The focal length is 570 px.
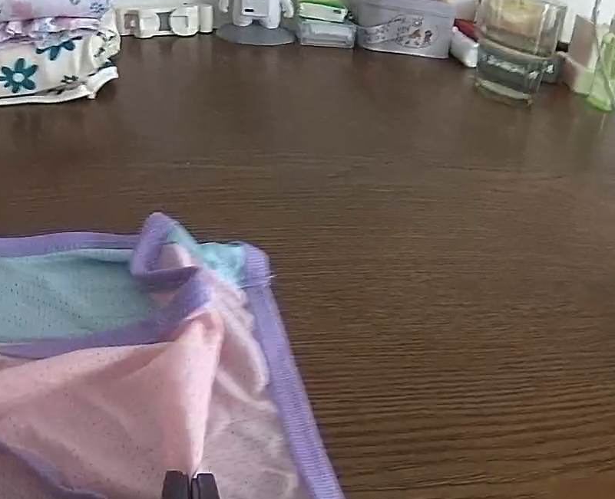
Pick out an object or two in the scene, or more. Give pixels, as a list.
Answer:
- glass [513, 38]

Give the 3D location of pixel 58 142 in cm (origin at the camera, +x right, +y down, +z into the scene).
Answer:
(-16.0, -7.5, 35.1)

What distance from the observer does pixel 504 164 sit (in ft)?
1.30

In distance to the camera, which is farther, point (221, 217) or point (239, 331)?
point (221, 217)

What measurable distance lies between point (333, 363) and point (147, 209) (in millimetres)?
135

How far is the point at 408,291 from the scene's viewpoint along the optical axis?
26.2 cm

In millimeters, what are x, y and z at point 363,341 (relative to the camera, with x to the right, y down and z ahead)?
(23, 37, 232)

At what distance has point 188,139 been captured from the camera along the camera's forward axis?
36.3 cm

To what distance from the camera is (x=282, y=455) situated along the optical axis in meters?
0.18

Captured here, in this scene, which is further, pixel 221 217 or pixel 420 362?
pixel 221 217

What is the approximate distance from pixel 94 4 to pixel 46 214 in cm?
19.6

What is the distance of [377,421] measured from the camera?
200mm

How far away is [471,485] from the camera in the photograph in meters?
0.18

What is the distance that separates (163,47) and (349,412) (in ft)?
1.47

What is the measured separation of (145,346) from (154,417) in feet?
0.10

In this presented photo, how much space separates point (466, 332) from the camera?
245 mm

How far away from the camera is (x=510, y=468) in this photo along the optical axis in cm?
18.9

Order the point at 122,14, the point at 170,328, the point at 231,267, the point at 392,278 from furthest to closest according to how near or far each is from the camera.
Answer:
the point at 122,14
the point at 392,278
the point at 231,267
the point at 170,328
